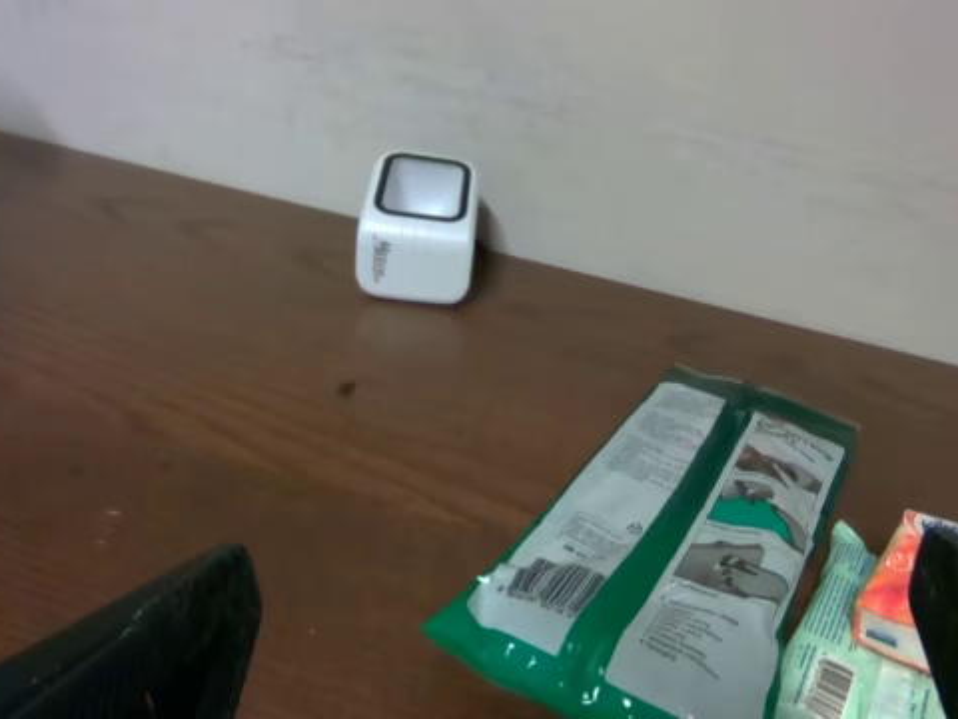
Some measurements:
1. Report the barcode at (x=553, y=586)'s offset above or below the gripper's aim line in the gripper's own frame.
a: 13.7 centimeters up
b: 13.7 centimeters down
b
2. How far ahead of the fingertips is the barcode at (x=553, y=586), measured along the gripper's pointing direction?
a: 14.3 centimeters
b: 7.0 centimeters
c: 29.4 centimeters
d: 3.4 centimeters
a
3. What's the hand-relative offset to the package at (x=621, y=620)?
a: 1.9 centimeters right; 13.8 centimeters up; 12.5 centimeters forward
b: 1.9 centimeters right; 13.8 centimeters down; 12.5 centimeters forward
b
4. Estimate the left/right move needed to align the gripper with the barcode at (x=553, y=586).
0.9 centimeters left.
